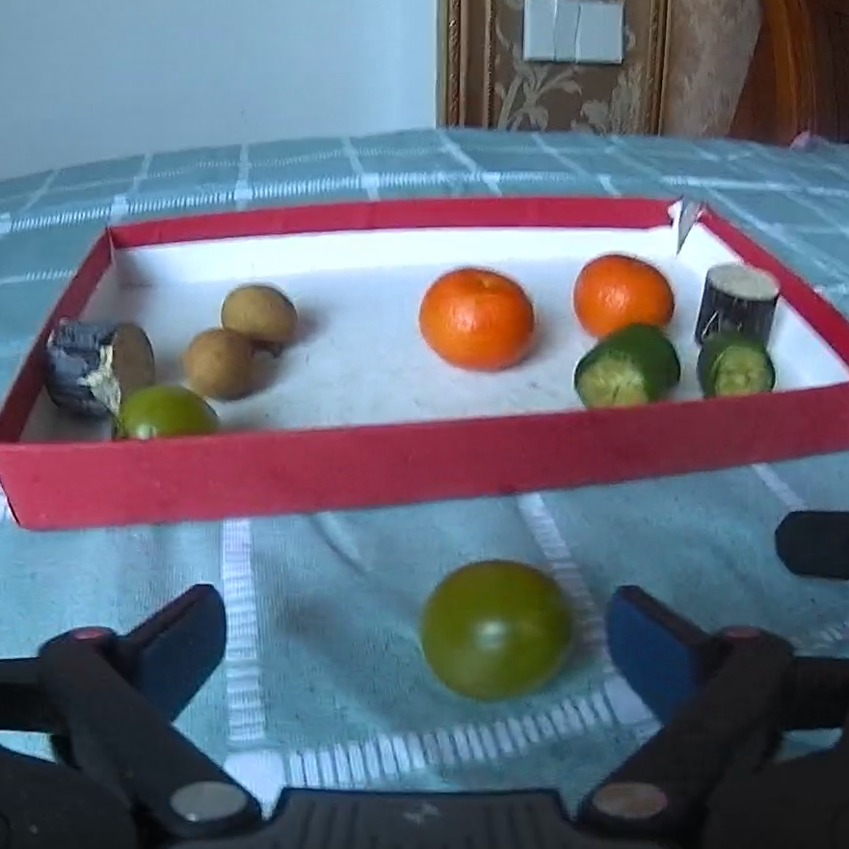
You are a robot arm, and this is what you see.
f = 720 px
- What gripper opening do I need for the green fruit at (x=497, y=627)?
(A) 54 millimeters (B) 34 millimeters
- (B) 34 millimeters
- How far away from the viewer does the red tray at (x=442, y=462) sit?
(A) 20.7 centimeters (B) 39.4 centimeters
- (A) 20.7 centimeters
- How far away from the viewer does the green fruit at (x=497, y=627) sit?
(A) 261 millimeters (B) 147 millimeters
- (B) 147 millimeters
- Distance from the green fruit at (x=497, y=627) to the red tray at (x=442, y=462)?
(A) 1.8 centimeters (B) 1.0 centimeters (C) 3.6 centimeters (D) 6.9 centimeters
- (D) 6.9 centimeters
